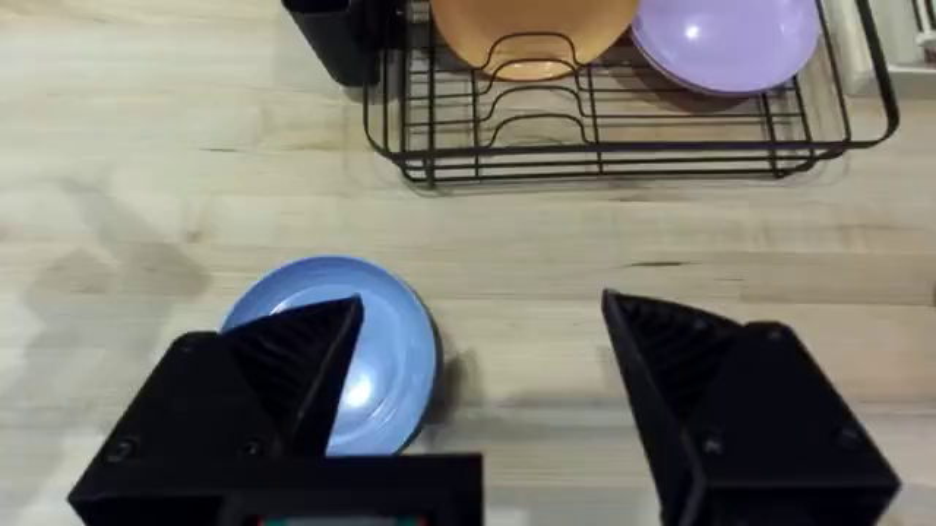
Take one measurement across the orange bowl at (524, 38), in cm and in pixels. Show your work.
Physical size ≈ 15.1 cm
Opposite edges: (446, 40), (616, 40)
Size in the image = 616 − 446 = 170 px
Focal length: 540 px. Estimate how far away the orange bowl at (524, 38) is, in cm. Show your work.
Depth = focal length × physical size / size in the image = 540 × 15.1 / 170 = 48.0 cm
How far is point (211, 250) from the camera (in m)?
0.47
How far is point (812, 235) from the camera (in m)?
0.47
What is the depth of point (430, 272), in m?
0.46
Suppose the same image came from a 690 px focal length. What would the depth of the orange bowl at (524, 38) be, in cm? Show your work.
Depth = focal length × physical size / size in the image = 690 × 15.1 / 170 = 61.3 cm
